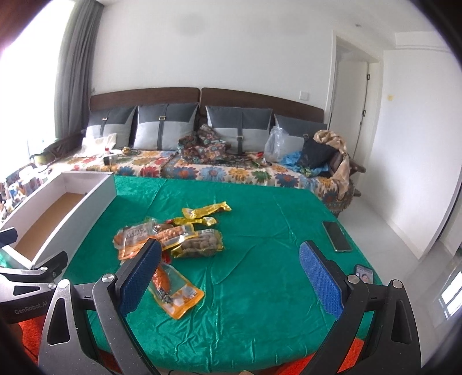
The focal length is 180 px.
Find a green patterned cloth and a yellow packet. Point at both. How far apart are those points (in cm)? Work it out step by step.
Green patterned cloth: at (260, 315), depth ≈ 29.4 cm
Yellow packet: at (199, 213), depth ≈ 56.8 cm
Gap in the image plane ≈ 24.1 cm
Depth gap = 56.8 − 29.4 = 27.4 cm
Straight-line distance = √(gap in the image plane² + depth gap²) = √(24.1² + 27.4²) = 36.5 cm
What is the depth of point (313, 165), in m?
1.33
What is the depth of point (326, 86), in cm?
149.9
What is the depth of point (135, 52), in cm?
124.0
